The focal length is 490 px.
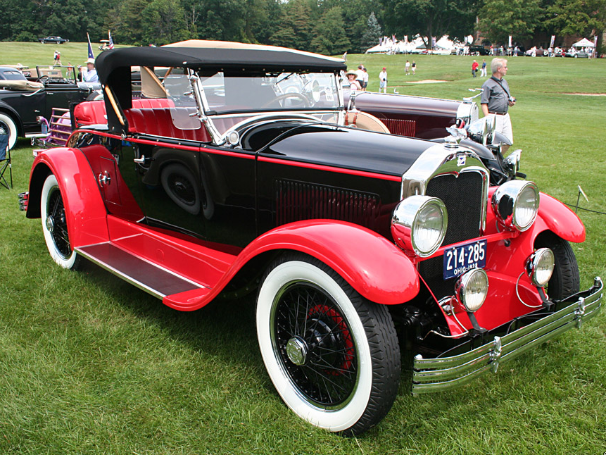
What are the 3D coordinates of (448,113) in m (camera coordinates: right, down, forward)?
(2.37, -1.86, 7.92)

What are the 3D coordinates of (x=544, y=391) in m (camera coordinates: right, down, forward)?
(1.33, 0.90, 2.68)

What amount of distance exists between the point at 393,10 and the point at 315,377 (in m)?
77.2

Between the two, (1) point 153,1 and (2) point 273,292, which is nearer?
(2) point 273,292

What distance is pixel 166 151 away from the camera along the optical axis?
11.2 ft

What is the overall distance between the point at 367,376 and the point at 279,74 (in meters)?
2.25

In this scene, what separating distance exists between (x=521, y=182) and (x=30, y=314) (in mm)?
3423

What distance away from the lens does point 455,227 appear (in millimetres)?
2706

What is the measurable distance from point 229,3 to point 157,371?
78531mm

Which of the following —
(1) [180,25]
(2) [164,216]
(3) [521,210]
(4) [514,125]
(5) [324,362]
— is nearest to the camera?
(5) [324,362]

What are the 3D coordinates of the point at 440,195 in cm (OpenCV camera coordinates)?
(73, -17, 256)

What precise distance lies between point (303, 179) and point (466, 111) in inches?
223

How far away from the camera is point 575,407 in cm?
255

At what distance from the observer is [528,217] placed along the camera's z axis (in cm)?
290

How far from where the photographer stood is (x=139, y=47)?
11.3ft

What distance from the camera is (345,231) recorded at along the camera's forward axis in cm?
230

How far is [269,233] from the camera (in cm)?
251

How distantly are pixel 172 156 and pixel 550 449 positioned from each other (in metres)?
2.79

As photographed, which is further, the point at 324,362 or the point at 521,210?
the point at 521,210

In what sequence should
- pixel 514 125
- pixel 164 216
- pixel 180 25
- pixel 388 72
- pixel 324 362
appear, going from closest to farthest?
pixel 324 362
pixel 164 216
pixel 514 125
pixel 388 72
pixel 180 25

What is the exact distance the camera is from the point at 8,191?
693 centimetres

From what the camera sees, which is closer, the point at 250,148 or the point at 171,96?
the point at 250,148

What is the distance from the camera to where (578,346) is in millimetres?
3101
